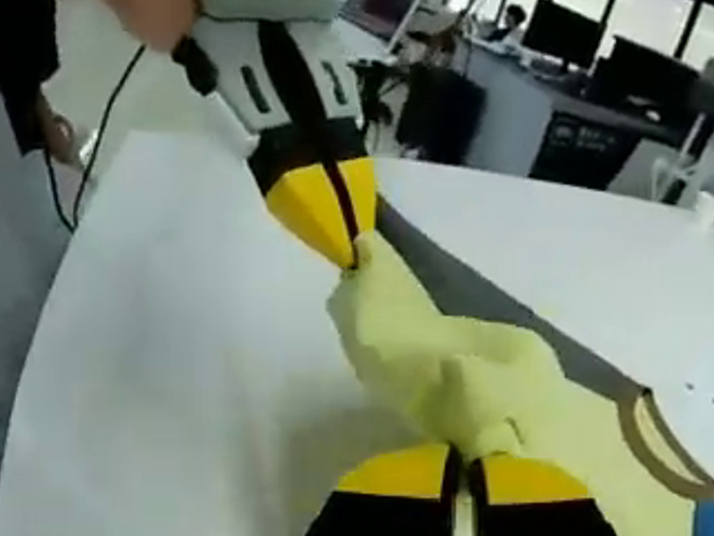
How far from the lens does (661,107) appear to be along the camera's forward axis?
86.59 inches

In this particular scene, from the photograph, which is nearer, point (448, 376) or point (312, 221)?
point (448, 376)

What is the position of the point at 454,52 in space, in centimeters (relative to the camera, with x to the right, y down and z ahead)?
(59.4, -139.4, 276.8)

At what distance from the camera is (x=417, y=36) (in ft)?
14.978

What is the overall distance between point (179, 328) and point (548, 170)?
2.189 meters

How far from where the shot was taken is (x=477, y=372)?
0.425ft

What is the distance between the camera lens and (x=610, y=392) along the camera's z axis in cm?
36.8

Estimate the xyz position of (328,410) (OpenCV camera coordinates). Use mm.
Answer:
(-22, 98, 315)

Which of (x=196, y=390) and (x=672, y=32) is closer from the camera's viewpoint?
(x=196, y=390)

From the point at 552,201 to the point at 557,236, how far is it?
0.129m

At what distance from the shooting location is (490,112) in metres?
2.424

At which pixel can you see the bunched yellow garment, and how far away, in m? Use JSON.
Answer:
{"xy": [459, 376], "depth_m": 0.131}

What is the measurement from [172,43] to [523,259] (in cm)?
45.2

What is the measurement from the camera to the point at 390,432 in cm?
30.9

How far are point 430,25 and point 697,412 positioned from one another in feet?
16.353

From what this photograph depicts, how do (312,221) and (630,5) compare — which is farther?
(630,5)

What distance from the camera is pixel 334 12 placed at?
218 mm

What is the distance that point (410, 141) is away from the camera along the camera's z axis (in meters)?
2.919
